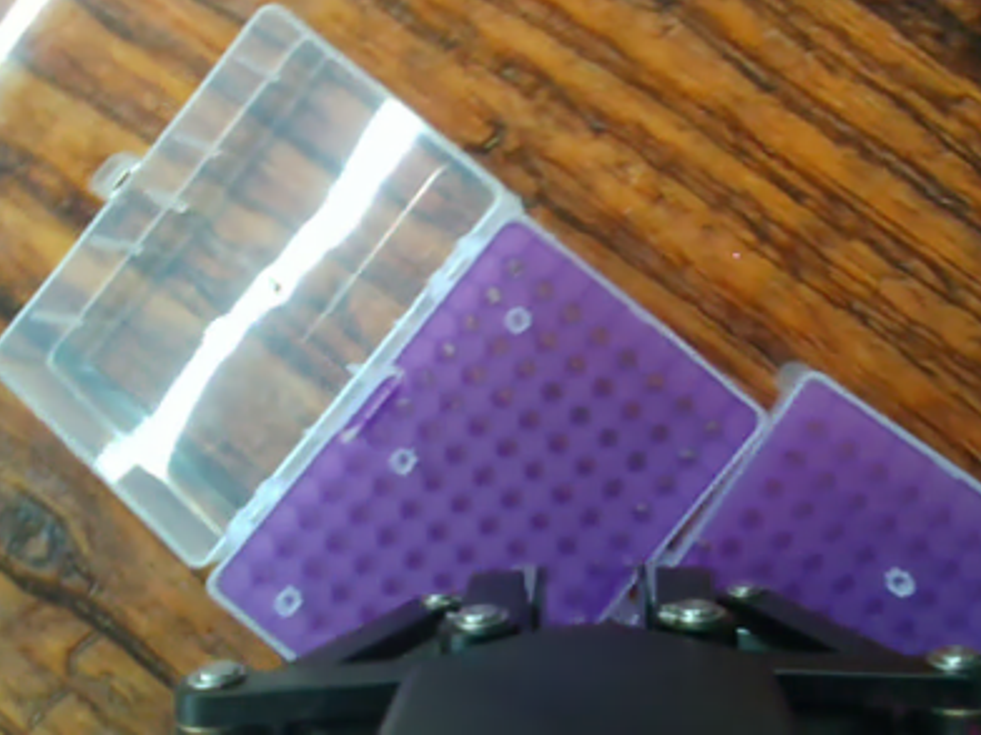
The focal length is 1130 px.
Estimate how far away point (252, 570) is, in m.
0.276
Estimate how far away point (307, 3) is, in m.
0.320
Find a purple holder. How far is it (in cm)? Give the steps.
Pixel: (548, 435)
Edge pixels: (366, 401), (610, 603)
Size in the image = √((610 − 366)² + (603 − 401)²) = 317 px
Physical size ≈ 7.6 cm
Depth = focal length × physical size / size in the image = 1130 × 7.6 / 317 = 27.1 cm
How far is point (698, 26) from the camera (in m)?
0.316
